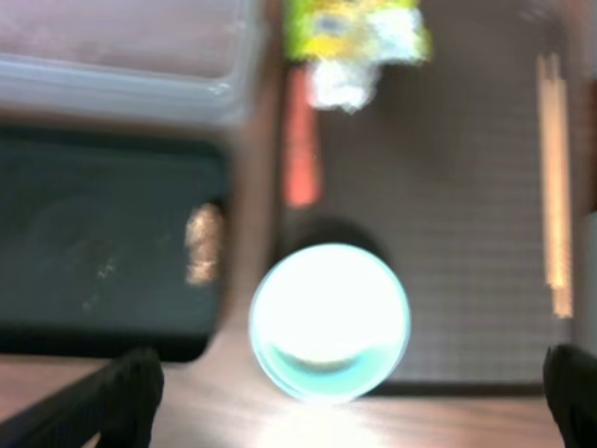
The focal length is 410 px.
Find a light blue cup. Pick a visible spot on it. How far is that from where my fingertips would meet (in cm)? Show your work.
Where the fingertips would meet: pixel (349, 367), depth ≈ 9.5 cm
Light blue cup: pixel (330, 319), depth ≈ 35.9 cm
Forward = object depth - fingertip depth = 35.9 - 9.5 = 26.4 cm
Right of the fingertips ≈ -2.0 cm
Down from the fingertips ≈ 5.0 cm
Distance = sqrt(forward^2 + right^2 + down^2) = sqrt(26.4^2 + (-2.0)^2 + 5.0^2) = 26.9 cm
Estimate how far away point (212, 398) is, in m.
0.346
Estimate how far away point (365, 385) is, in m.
0.320
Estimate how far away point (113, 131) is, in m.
0.367
